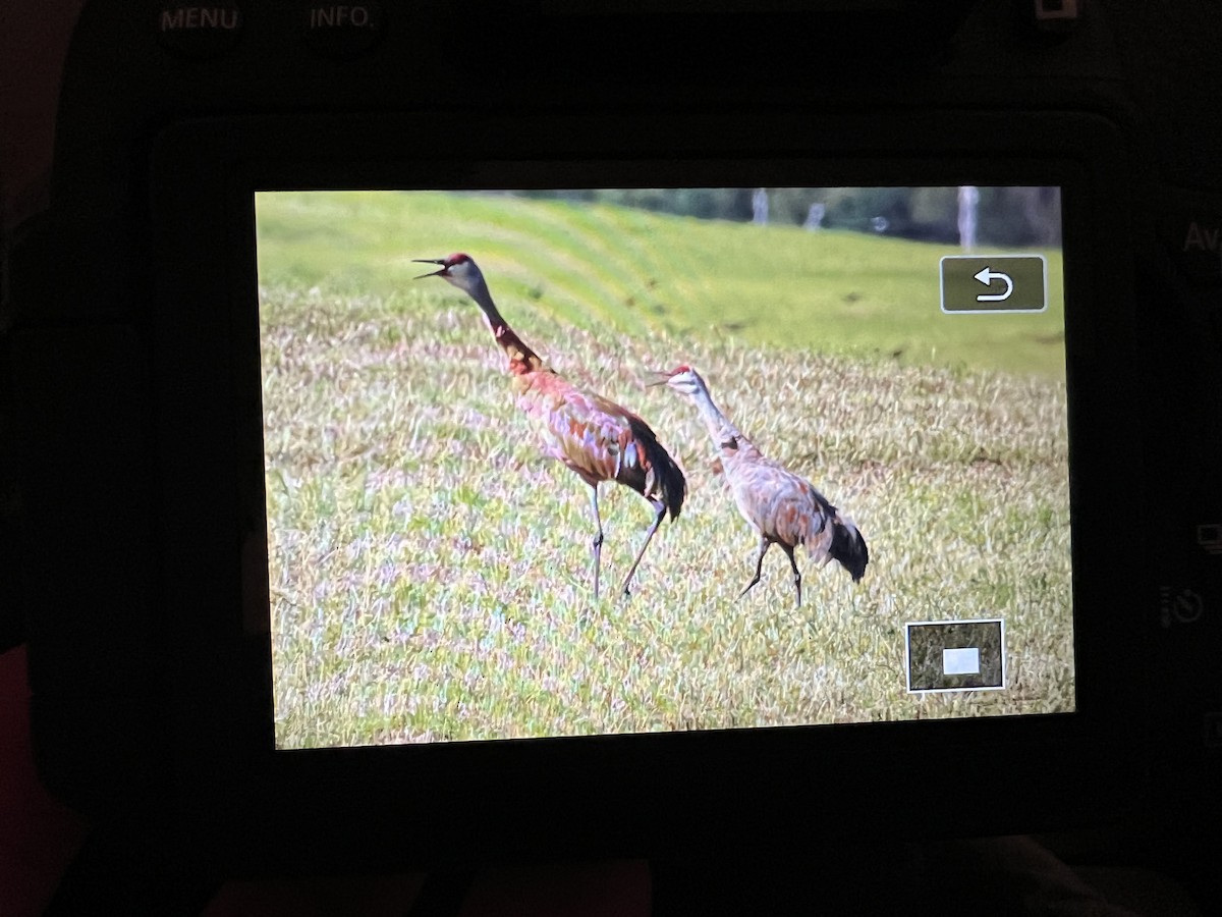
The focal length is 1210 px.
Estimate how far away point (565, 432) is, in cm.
9.4
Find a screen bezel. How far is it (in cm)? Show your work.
Position in the image: (605, 765)
Opposite edges: (165, 479), (1132, 560)
Size in pixels = sqrt((1132 - 165)^2 + (560 - 479)^2) = 970 px
Physical size ≈ 7.6 cm
Depth = focal length * physical size / size in pixels = 1210 * 7.6 / 970 = 9.5 cm
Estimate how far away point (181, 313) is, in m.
0.09
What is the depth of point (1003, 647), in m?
0.10
